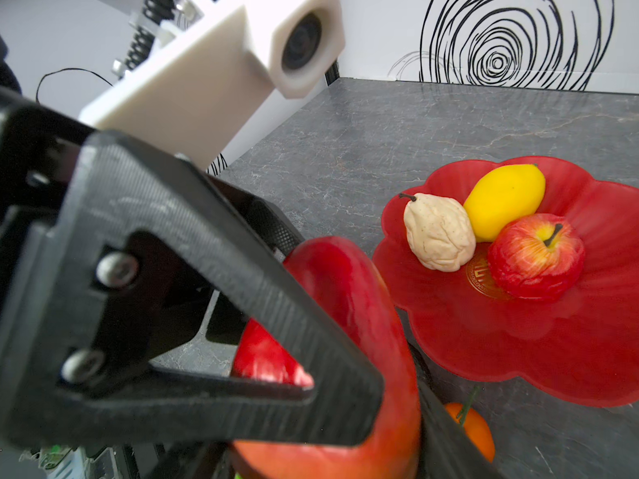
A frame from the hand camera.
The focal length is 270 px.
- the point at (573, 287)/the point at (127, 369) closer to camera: The point at (127, 369)
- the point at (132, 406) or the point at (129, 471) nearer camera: The point at (132, 406)
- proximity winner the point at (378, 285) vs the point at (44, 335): The point at (44, 335)
